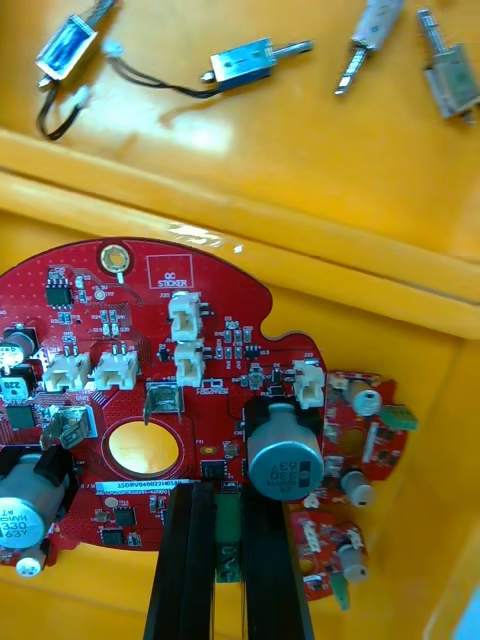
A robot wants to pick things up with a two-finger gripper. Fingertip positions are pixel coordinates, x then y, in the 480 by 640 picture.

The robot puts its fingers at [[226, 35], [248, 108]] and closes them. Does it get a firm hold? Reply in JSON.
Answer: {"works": true}

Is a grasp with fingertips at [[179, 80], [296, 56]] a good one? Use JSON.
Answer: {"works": true}

